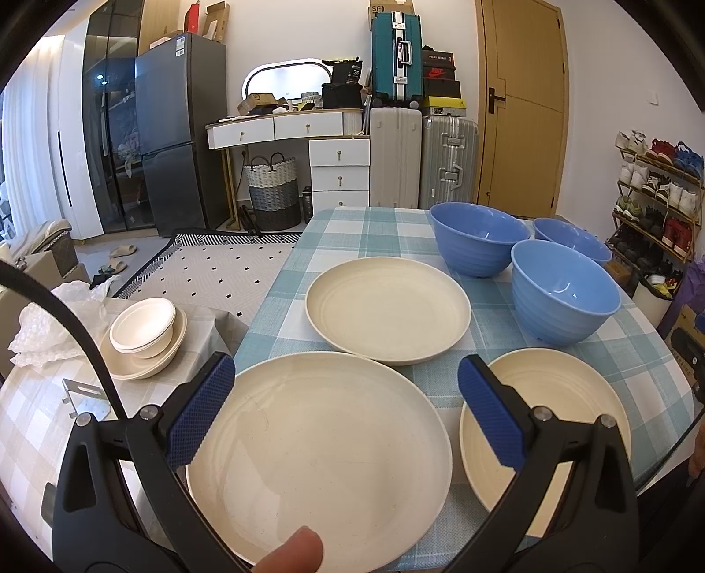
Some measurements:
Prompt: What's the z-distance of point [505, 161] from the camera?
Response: 216.0 cm.

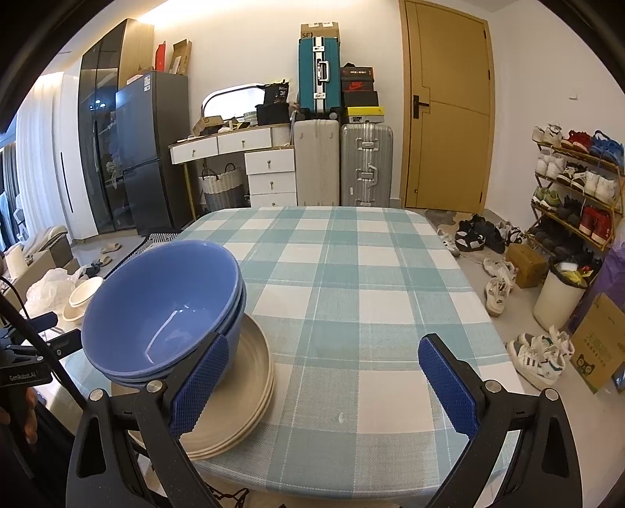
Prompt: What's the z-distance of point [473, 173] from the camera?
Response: 223.2 cm.

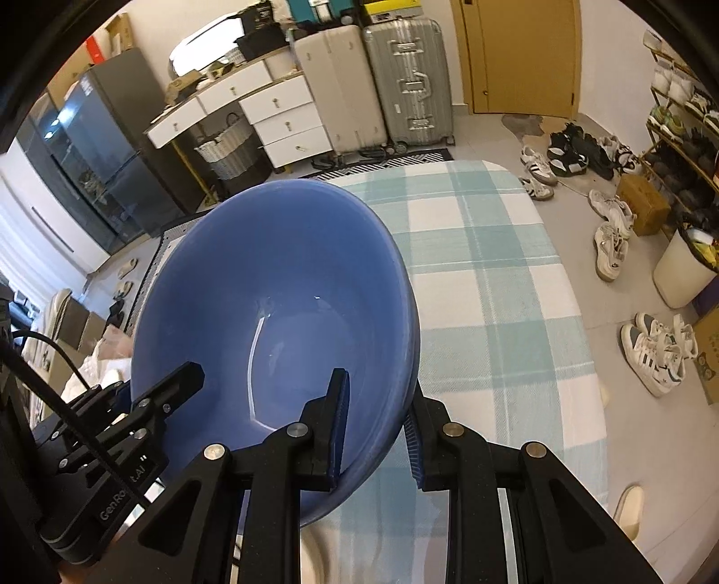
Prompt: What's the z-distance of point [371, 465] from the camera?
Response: 7.9 cm.

